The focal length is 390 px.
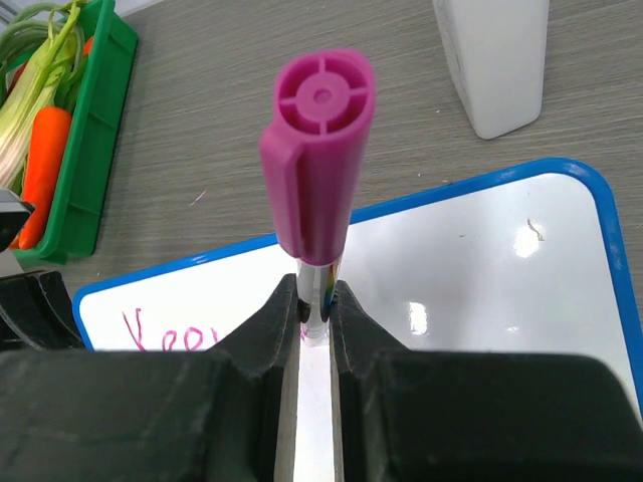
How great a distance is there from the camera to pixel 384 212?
0.561 feet

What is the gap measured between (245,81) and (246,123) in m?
0.056

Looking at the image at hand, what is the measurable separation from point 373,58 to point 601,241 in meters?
0.287

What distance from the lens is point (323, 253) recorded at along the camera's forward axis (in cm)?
8.1

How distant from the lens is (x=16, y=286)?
260 mm

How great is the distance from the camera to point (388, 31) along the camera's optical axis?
0.372 meters

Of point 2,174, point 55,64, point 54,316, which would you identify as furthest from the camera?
point 55,64

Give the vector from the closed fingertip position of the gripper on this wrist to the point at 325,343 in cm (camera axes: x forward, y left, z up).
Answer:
(4.1, -0.4, -3.2)

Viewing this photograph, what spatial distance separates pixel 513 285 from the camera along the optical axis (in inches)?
6.12

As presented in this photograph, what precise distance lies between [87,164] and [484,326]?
483mm

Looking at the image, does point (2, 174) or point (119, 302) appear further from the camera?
point (2, 174)

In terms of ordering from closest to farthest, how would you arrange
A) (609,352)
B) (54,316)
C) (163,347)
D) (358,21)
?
(609,352) → (163,347) → (54,316) → (358,21)

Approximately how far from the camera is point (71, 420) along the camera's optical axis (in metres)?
0.031

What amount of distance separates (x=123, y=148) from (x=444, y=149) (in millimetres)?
408

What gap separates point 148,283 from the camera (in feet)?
0.740

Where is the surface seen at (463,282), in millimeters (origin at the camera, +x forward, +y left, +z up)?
(163, -58, -17)

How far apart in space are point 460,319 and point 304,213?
4.72 inches

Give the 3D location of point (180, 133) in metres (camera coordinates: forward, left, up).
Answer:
(0.464, 0.169, 0.127)

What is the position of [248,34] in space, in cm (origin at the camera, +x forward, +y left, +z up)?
(46.3, 8.8, 24.4)

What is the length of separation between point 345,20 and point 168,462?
1.459 ft

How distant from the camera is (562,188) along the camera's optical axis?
0.493 feet

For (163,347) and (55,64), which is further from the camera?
(55,64)

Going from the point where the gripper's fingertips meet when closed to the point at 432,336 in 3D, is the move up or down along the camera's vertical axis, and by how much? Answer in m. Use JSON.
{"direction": "down", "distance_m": 0.023}

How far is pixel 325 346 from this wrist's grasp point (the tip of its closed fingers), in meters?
0.055

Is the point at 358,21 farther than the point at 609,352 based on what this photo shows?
Yes

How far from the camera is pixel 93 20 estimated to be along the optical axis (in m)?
0.538

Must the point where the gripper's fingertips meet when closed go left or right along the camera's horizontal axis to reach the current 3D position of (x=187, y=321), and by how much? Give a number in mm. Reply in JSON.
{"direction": "left", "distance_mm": 73}
